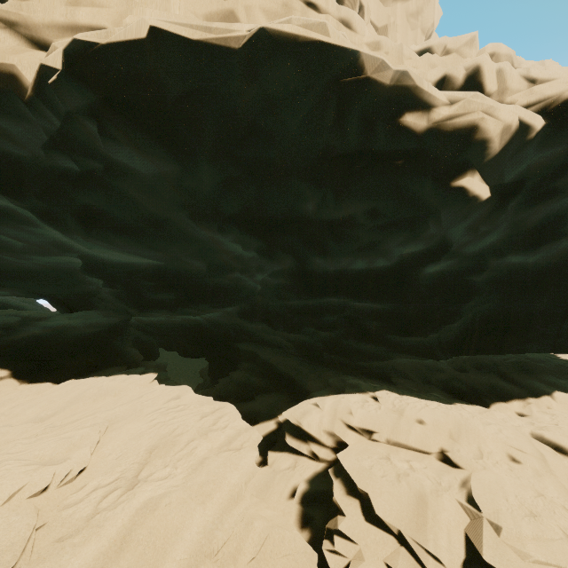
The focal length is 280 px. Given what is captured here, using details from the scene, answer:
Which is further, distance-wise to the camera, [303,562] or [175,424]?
[175,424]

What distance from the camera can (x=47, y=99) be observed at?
5504 millimetres

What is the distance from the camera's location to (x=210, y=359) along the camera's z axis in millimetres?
16922

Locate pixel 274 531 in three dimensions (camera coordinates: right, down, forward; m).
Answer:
(-0.12, 3.11, 3.58)

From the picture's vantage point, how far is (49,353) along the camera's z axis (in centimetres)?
854

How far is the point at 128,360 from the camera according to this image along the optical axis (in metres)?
9.92

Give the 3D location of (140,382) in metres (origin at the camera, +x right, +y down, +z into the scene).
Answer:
(-3.82, 2.61, 7.57)

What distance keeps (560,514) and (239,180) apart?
869cm

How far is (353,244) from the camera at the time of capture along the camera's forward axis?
8.20 meters

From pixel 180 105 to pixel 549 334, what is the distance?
1552 centimetres

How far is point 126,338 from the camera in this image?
39.3ft

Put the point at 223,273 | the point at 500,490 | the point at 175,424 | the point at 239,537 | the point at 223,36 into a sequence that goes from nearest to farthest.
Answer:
the point at 239,537 → the point at 175,424 → the point at 223,36 → the point at 500,490 → the point at 223,273

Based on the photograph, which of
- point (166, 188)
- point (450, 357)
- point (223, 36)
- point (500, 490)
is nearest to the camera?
point (223, 36)

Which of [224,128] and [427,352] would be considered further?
[427,352]

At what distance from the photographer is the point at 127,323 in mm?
11367

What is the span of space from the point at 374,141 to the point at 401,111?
26.8 inches

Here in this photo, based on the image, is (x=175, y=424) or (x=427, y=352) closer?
(x=175, y=424)

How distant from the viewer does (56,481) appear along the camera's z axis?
3119 mm

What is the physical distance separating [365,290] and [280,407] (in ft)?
16.9

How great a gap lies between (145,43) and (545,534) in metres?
9.97

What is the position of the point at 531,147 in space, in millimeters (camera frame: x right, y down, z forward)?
(5708, -3146, 6559)

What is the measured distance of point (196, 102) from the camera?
5.38 metres

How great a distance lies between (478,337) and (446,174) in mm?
8485
